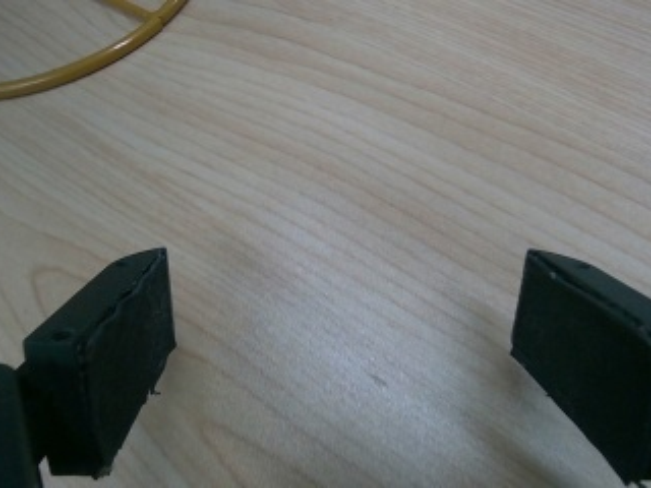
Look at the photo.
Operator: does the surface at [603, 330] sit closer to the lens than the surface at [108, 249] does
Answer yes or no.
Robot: yes
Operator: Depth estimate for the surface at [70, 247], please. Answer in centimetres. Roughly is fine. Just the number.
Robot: 13
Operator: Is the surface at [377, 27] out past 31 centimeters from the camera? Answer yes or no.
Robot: no
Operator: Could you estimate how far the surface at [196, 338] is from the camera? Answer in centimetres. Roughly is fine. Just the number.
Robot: 12
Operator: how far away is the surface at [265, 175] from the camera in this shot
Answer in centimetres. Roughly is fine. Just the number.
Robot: 14
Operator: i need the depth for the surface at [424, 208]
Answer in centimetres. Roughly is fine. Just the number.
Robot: 13
